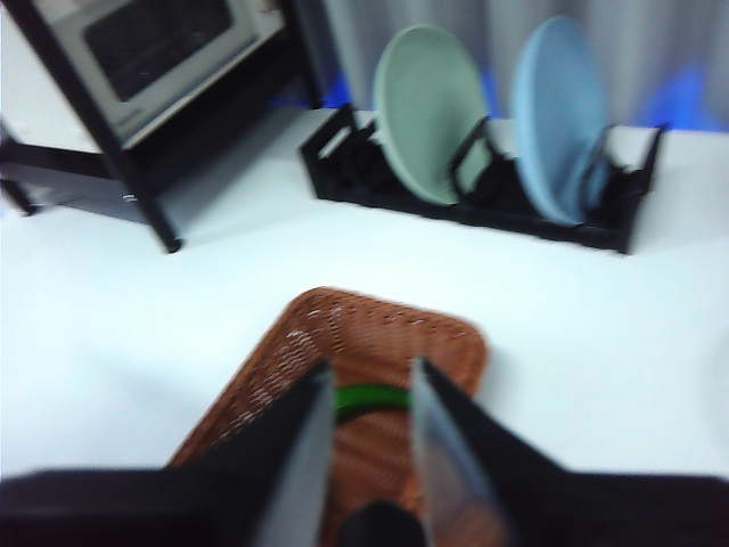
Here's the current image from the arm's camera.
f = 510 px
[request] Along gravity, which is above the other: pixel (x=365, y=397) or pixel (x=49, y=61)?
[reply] pixel (x=49, y=61)
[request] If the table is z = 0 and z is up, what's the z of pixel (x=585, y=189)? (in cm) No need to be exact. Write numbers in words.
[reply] six centimetres
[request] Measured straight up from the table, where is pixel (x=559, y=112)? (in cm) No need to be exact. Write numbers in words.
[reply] eleven centimetres
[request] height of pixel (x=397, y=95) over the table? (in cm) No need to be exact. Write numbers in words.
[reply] fifteen centimetres
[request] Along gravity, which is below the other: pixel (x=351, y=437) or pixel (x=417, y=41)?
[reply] pixel (x=351, y=437)
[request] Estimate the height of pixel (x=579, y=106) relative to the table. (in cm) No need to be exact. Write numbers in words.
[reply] nine centimetres
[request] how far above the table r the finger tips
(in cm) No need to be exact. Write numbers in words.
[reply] thirty centimetres
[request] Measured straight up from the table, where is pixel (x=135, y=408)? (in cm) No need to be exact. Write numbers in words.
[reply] zero centimetres
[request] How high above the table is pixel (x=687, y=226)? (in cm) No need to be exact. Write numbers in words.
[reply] zero centimetres
